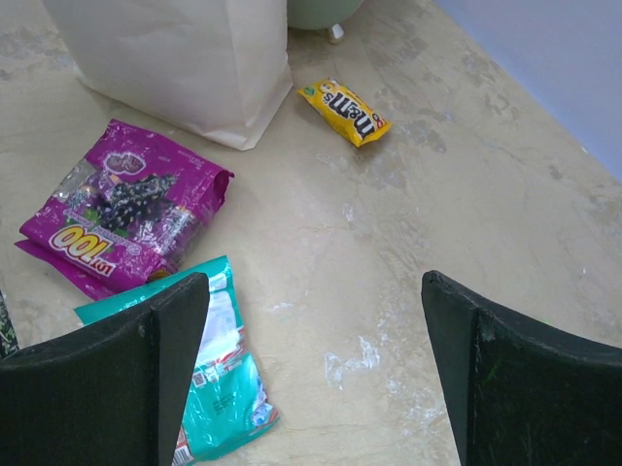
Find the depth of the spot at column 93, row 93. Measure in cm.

48.6cm

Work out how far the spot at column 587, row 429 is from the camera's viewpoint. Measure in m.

0.061m

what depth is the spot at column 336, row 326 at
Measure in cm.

39.2cm

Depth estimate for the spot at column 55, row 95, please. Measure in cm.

47.9cm

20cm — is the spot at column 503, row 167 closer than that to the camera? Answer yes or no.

no

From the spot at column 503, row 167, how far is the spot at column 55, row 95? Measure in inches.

23.0in

